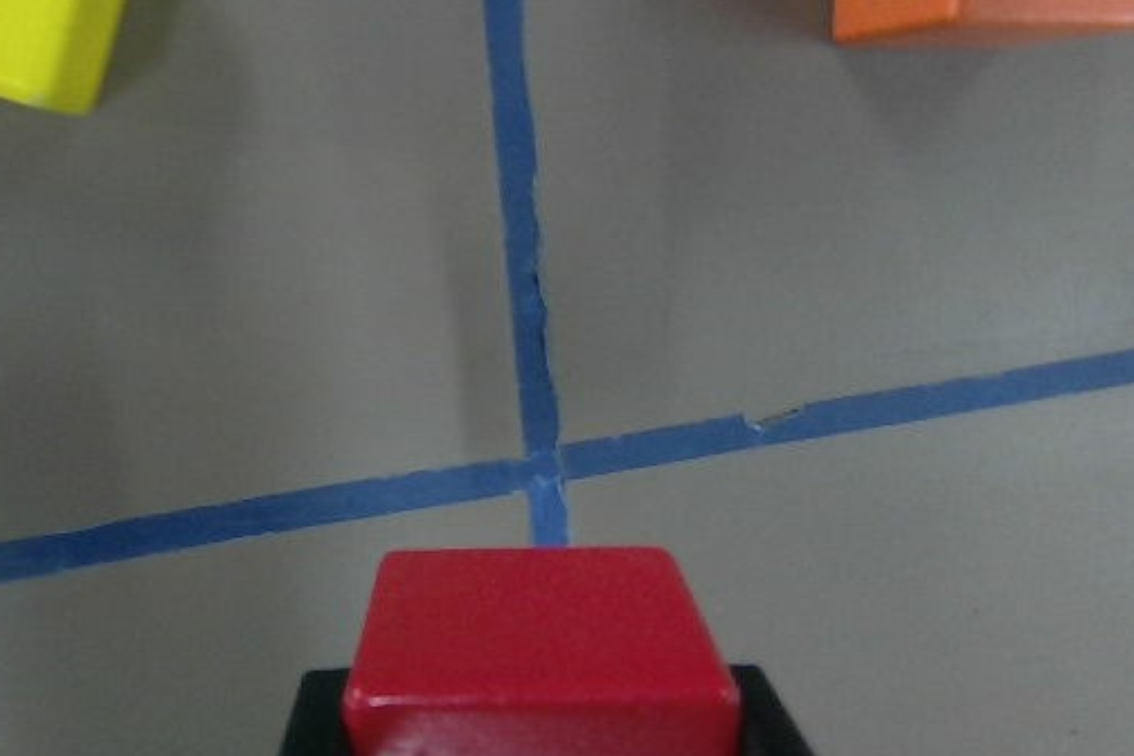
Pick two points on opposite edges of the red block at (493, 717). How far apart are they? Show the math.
True size ≈ 4.9 cm
Opposite edges: (345, 717), (739, 717)
Size in pixels = 739 - 345 = 394 px
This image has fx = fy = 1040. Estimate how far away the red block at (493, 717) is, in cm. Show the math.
Distance from the camera = focal length × true size / size in pixels = 1040 × 4.9 / 394 = 12.9 cm
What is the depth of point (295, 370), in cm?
23.5
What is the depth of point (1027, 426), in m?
0.267
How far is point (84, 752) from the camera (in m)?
0.244
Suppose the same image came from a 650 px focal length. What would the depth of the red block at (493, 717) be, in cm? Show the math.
Distance from the camera = focal length × true size / size in pixels = 650 × 4.9 / 394 = 8.1 cm
